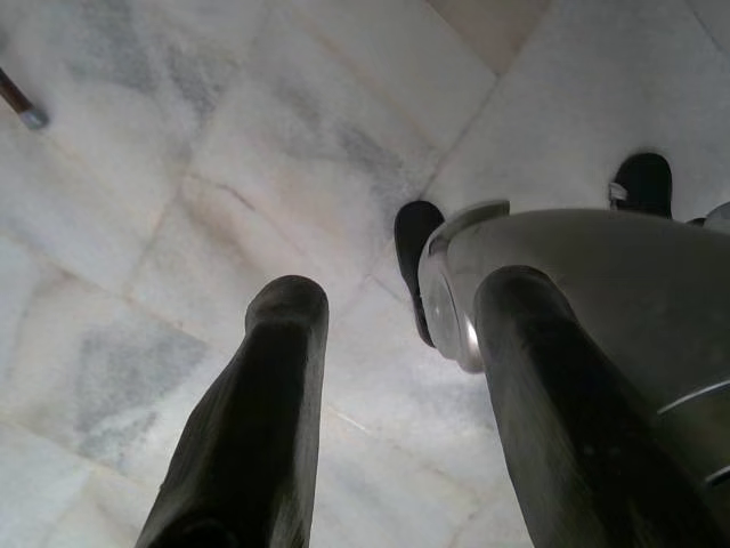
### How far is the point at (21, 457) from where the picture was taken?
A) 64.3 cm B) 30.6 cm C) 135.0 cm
A

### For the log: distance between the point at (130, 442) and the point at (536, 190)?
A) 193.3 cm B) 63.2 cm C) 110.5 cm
B

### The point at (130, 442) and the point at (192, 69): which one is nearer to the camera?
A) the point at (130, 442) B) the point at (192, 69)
B

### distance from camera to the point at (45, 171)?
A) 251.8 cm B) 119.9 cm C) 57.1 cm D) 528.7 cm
C

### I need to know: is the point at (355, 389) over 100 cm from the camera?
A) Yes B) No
B

